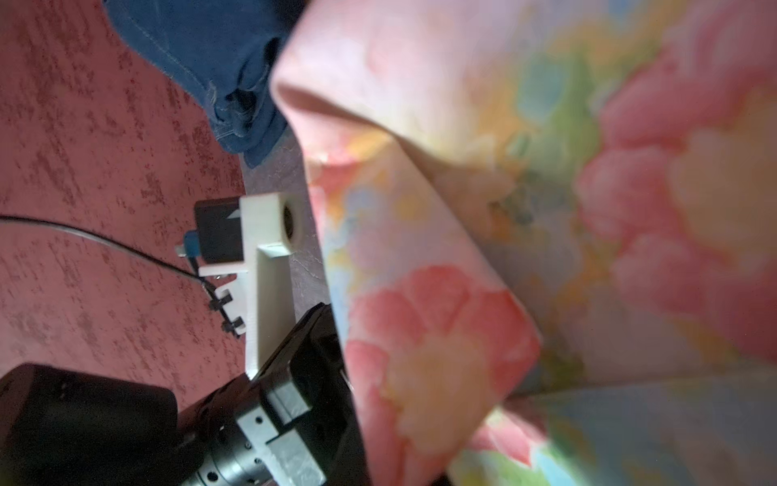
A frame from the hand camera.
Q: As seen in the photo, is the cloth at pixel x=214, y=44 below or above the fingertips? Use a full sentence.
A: The cloth at pixel x=214, y=44 appears above the fingertips in the photo.
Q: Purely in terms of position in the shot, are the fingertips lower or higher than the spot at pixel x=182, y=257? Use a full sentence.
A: The fingertips are lower in the shot.
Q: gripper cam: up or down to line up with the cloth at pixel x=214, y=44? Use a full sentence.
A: The gripper, to aim squarely at the cloth at pixel x=214, y=44, must move in the image up.
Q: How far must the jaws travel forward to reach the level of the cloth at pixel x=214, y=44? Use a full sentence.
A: The fingertips would draw even with the cloth at pixel x=214, y=44 after a forward move of 16.3 centimeters.
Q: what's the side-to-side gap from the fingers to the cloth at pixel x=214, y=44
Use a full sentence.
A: In the left-right direction, the cloth at pixel x=214, y=44 is displaced from the claw by 12.0 centimeters to the left.
